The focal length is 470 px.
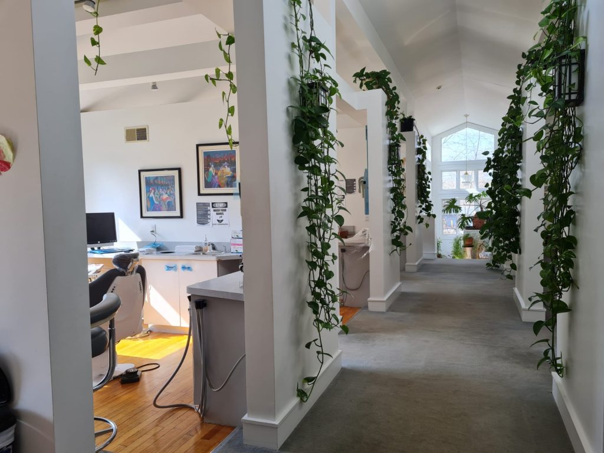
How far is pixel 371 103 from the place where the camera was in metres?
5.10

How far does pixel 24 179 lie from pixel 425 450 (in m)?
2.10

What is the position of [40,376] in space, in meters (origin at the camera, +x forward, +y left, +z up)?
(1.19, 0.66, -0.38)

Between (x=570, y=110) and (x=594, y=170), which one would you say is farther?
(x=570, y=110)

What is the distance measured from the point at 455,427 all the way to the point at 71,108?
2.37 metres

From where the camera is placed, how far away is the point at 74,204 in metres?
1.25

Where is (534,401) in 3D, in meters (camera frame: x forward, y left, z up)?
(2.82, -1.39, -1.05)

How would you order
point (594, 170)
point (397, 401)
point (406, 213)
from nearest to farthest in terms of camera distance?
point (594, 170) < point (397, 401) < point (406, 213)

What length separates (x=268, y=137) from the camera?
2.25 metres

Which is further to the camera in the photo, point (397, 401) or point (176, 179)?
point (176, 179)

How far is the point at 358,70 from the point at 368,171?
2112 mm

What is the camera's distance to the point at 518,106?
464 centimetres

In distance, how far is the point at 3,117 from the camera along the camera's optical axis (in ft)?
3.87

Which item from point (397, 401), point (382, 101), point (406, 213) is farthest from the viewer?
point (406, 213)

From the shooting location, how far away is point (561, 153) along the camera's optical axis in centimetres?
232

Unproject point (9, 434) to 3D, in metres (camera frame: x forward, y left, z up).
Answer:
(1.19, 0.74, -0.53)

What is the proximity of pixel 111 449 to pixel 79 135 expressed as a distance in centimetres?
200

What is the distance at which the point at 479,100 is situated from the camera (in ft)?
33.1

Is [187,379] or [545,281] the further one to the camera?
[187,379]

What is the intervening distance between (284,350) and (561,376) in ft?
5.05

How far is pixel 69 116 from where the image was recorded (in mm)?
1235

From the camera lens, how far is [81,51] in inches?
191

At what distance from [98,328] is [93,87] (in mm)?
3860
